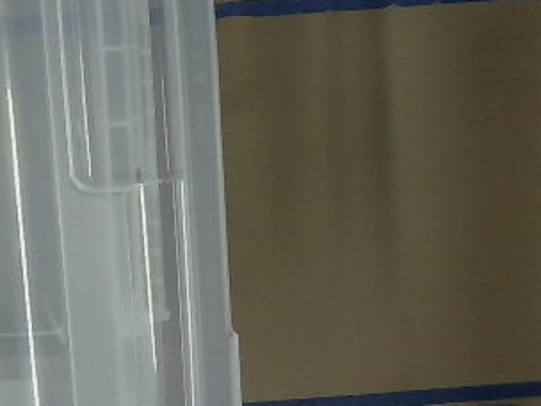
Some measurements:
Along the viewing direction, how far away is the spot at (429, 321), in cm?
52.3 cm.

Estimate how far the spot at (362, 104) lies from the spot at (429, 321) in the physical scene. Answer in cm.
13.9 cm.

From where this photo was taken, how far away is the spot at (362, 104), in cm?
48.8 cm.

